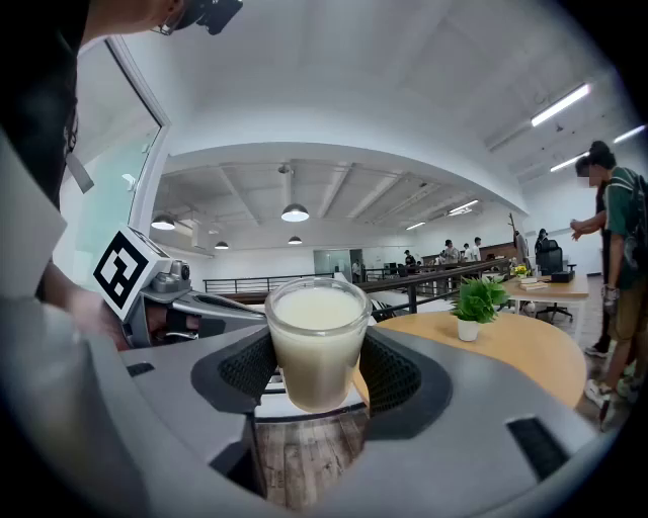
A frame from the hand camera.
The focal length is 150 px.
### distance point x=420, y=134 and the cup at x=316, y=345
Measure in feet.
Estimated: 7.7 feet.

